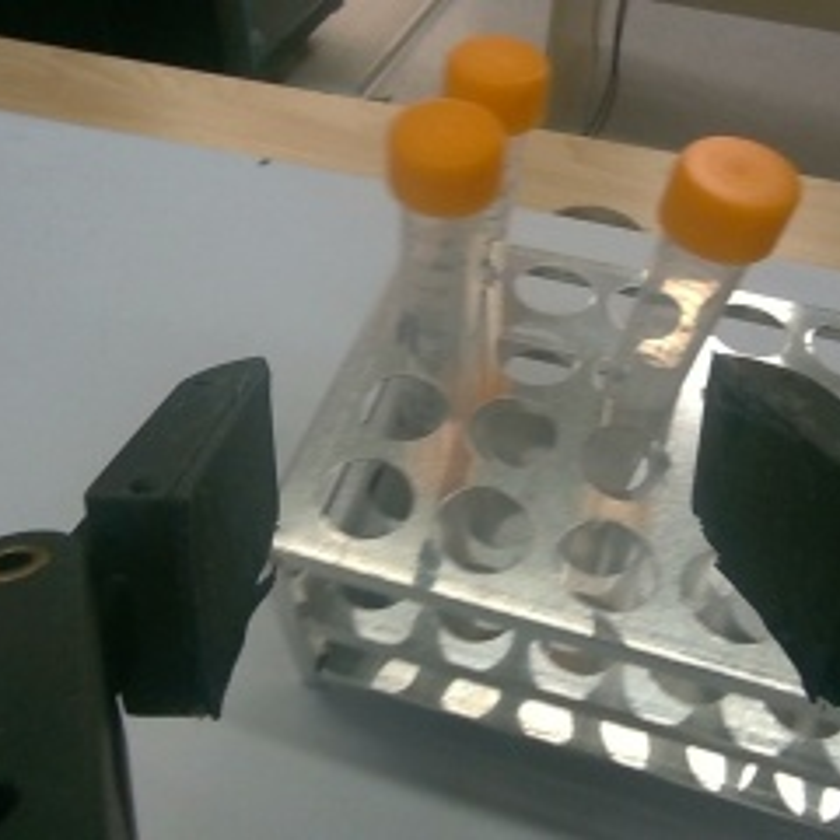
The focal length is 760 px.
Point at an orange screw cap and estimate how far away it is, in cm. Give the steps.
Location: (498, 71)
Endpoints: (456, 50), (545, 104)
Size in the image = sqrt((545 - 456)**2 + (104 - 50)**2) = 104 px
Physical size ~ 2.0 cm
Distance = focal length * physical size / size in the image = 760 * 2.0 / 104 = 14.6 cm
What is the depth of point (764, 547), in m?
0.091
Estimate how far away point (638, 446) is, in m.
0.155
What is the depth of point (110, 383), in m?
0.263
